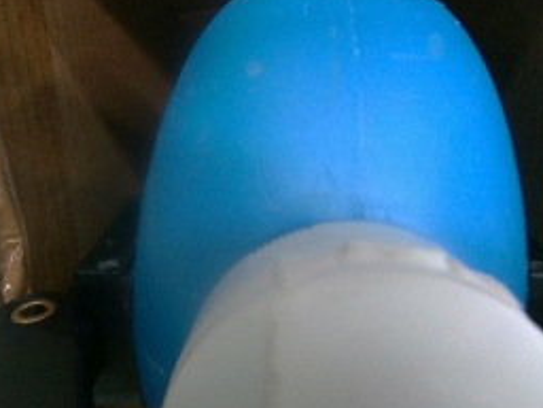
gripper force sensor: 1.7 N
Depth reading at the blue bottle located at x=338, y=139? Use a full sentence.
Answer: The distance between the camera and the blue bottle located at x=338, y=139 comes out to 73 mm.
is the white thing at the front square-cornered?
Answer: no, the white thing at the front is rounded.
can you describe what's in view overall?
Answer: a smooth blue plastic object with a rounded white part in front of it fills most of the view. there's a brown, wood-like surface behind it on the left, and some dark parts at the sides, one with a brass-coloured ring. the picture is a bit blurry.
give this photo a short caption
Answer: close-up of a plastic container
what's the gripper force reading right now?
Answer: the gripper force reads 1.7 N.
